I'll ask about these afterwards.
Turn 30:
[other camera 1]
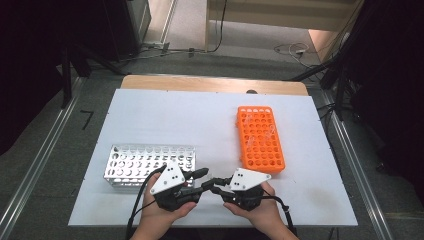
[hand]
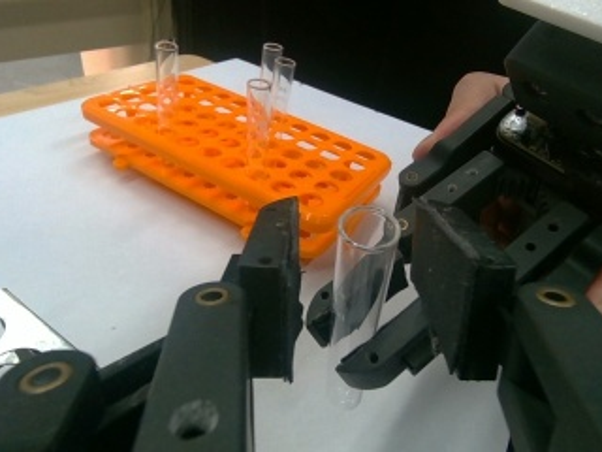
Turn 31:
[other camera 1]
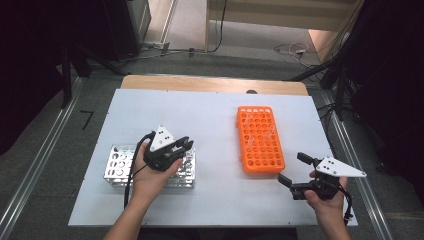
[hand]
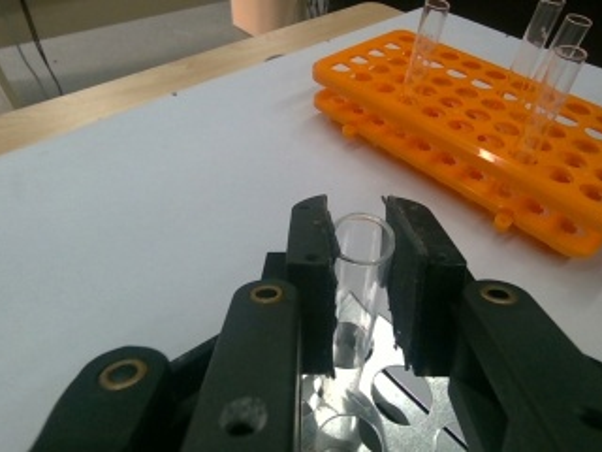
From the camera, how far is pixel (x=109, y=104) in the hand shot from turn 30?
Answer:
about 361 mm
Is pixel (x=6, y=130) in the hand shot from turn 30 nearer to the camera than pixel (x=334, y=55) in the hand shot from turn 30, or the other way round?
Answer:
pixel (x=6, y=130) in the hand shot from turn 30
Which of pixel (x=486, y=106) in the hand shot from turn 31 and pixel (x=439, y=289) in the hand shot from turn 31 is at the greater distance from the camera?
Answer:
pixel (x=486, y=106) in the hand shot from turn 31
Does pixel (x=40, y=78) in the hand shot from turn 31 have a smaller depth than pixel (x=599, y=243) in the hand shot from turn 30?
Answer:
no
